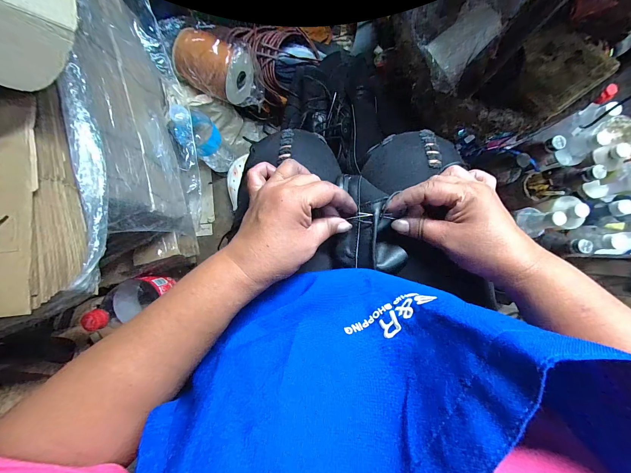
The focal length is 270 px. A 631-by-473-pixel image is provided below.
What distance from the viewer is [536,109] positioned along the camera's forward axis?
1.412 ft

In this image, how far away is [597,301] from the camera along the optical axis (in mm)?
202

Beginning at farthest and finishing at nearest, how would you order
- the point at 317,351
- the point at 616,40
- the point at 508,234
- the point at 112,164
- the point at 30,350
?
1. the point at 616,40
2. the point at 30,350
3. the point at 112,164
4. the point at 508,234
5. the point at 317,351

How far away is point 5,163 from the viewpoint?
27.0 cm

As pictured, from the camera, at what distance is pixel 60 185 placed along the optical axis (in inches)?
11.61

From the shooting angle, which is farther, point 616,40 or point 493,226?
point 616,40

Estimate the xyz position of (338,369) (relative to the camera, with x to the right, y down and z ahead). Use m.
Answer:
(0.013, 0.077, 0.158)

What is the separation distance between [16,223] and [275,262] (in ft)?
0.852

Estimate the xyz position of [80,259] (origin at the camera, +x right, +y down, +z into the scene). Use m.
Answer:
(-0.255, 0.025, 0.298)

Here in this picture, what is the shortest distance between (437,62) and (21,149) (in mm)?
522

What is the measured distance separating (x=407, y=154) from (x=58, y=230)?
0.383 metres

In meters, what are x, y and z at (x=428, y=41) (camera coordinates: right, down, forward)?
(0.172, -0.299, 0.419)

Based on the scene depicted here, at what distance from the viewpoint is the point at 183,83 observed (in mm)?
622

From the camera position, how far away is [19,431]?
0.553 feet

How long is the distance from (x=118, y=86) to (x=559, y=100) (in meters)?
0.659

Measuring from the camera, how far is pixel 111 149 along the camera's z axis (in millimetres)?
349

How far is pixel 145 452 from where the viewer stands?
15.3 cm

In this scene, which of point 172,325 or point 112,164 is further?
point 112,164

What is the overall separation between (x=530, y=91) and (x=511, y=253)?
1.183 feet

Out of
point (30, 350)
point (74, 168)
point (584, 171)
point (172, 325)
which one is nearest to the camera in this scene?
point (172, 325)

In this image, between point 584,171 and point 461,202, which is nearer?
point 461,202

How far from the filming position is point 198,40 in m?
0.552

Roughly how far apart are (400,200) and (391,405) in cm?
17.7
